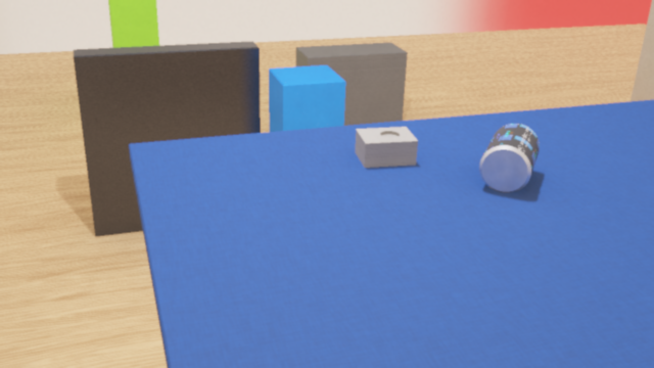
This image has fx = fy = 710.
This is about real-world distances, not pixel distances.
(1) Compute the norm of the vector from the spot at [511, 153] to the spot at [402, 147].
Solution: approximately 17.7 centimeters
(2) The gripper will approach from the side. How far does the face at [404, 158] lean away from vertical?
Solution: approximately 0 deg
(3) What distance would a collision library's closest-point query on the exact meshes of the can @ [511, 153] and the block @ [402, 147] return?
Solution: approximately 10.6 centimeters
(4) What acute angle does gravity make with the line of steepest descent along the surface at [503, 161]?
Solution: approximately 0 deg
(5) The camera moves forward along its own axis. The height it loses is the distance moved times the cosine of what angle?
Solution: approximately 65 deg
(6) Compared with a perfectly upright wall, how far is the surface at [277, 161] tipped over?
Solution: approximately 90 deg
